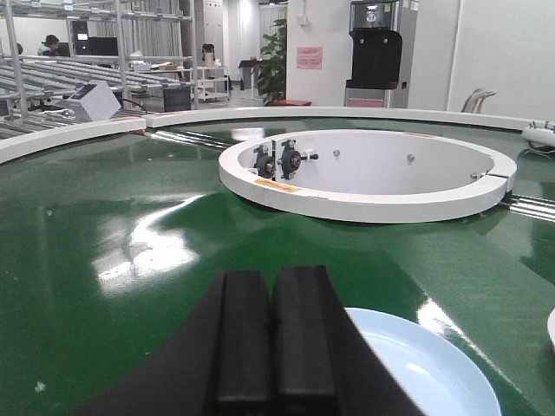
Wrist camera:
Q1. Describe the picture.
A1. A dark gripper reaches over a shiny green table with a pale blue round item and a large white-rimmed round structure, with shelves and a plant in the background.

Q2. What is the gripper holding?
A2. Nothing that can be seen

Q3. How far back from the lens is the surface at <487, 261>? Reply in plain English.
A3. 0.534 metres from the camera.

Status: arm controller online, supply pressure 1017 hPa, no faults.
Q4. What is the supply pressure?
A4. The supply pressure is 1017 hPa.

Q5. Going by depth from the camera, is the light blue plate at <425, 369> the nearer one relative to the surface at <370, 385>?
A5. nope

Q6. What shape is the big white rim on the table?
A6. It is rounded, like a large ring.

